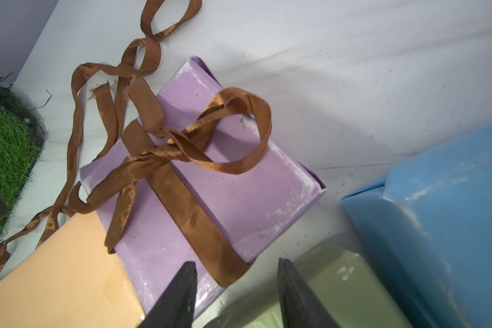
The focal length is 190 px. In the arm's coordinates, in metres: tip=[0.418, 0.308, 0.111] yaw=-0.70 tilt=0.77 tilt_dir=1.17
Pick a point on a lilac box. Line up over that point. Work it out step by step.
Lilac box: at (245, 197)
Where the gripper would land: (241, 265)
Error right in the picture: about 0.002 m
Error up in the picture: about 0.036 m
Picture right, in the arm's axes = (cos(yaw), sin(yaw)) = (cos(-0.70), sin(-0.70)) = (0.765, -0.644)
Picture up, in the arm's axes = (-sin(yaw), cos(yaw)) = (0.644, 0.765)
Move = error right * picture right + error up * picture up = 0.002 * (0.765, -0.644) + 0.036 * (0.644, 0.765) = (0.025, 0.026) m
Target = tip + move = (0.418, 0.308) + (0.025, 0.026) = (0.443, 0.334) m
Distance to move = sqrt(0.025^2 + 0.026^2) = 0.036 m
Lined up already (within 0.02 m)? 0.036 >= 0.02, so no
